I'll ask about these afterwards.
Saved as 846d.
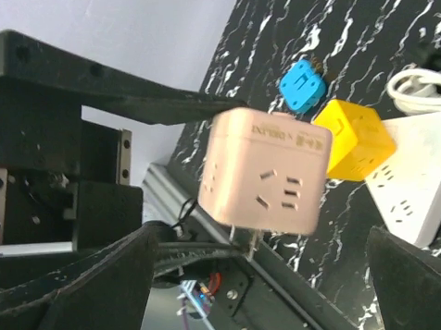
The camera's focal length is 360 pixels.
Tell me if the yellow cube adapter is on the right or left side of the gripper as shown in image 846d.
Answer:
right
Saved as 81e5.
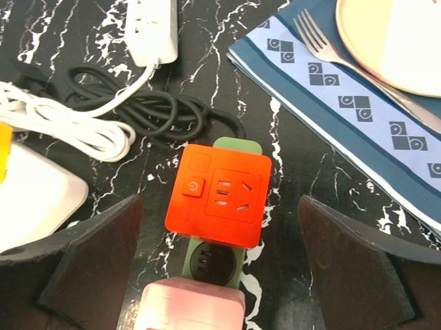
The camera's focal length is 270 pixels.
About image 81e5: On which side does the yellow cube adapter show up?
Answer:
left
